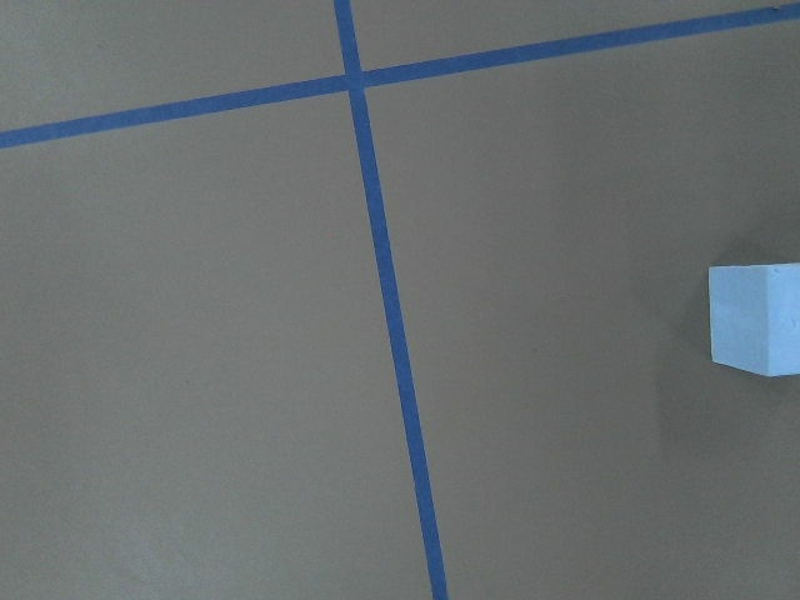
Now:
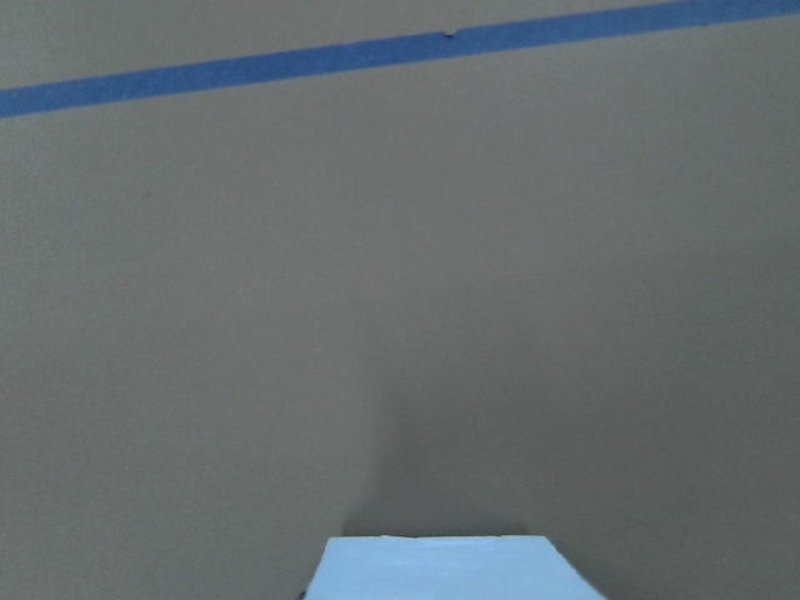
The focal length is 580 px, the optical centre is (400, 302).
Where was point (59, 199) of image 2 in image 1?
[573, 105]
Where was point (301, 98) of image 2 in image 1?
[695, 47]
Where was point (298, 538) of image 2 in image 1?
[699, 269]
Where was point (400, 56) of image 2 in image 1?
[745, 23]
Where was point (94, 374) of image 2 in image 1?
[599, 195]
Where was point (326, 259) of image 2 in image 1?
[710, 135]
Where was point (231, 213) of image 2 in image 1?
[662, 111]
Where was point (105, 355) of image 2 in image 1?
[603, 185]
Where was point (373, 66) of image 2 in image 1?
[731, 29]
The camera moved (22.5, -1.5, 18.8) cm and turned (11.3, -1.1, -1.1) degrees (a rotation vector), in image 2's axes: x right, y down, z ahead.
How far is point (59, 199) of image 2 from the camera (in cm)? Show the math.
In image 1: (573, 105)
Lens distortion: small
With the camera's turn undone = (573, 105) rotated by (-11.3, 1.1, 1.1) degrees = (580, 229)
Disparity in x = 580 − 59 = 521 px
Pixels from centre = 580 − 400 = 180 px
Depth = (focal length × move right − pixels from centre × move ahead) ÷ disparity = (580 × 22.5 − 180 × 18.8) ÷ 521 = (13050 − 3384) ÷ 521 = 9666 ÷ 521 = 18.6 cm
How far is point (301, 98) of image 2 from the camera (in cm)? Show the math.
In image 1: (695, 47)
Lens distortion: small
With the camera's turn undone = (695, 47) rotated by (-11.3, 1.1, 1.1) degrees = (694, 178)
Disparity in x = 694 − 301 = 393 px
Pixels from centre = 694 − 400 = 294 px
Depth = (focal length × move right − pixels from centre × move ahead) ÷ disparity = (580 × 22.5 − 294 × 18.8) ÷ 393 = (13050 − 5527.2) ÷ 393 = 7522.8 ÷ 393 = 19.1 cm
